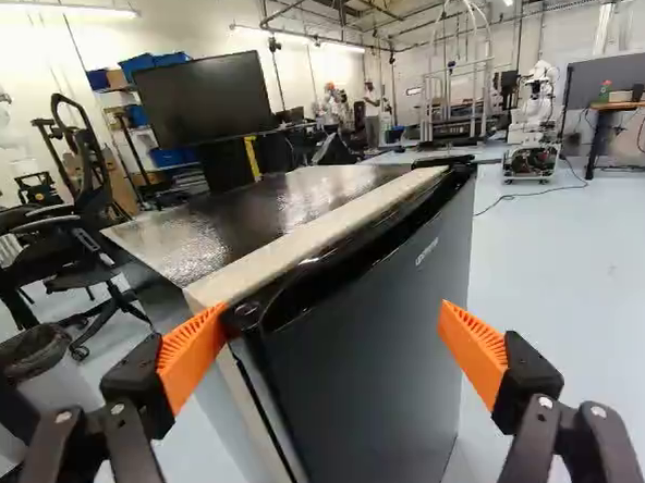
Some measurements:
Find the fridge door. Give the pixel, then the depth in metres. (384, 357), 0.26 m
Where in the image do you see a big screen, and how far from the camera (in metres)? (205, 96), 3.36 m
What's the depth of the bin at (57, 391) in this frame? Around 0.90 m.
